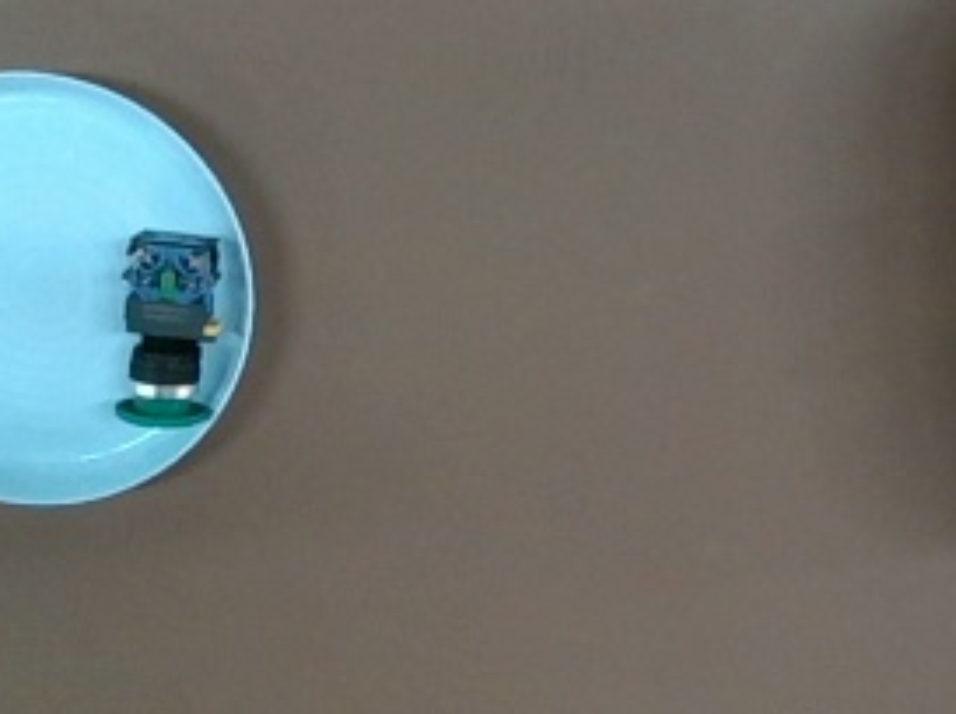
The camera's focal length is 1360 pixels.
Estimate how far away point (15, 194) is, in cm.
57.1
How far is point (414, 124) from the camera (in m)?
0.570
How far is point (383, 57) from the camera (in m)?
0.565
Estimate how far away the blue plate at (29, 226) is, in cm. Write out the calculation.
True size ≈ 18.2 cm
Opposite edges: (29, 75), (29, 502)
Size in pixels = 502 − 75 = 427 px
Depth = focal length × true size ÷ size in pixels = 1360 × 18.2 ÷ 427 = 58.0 cm
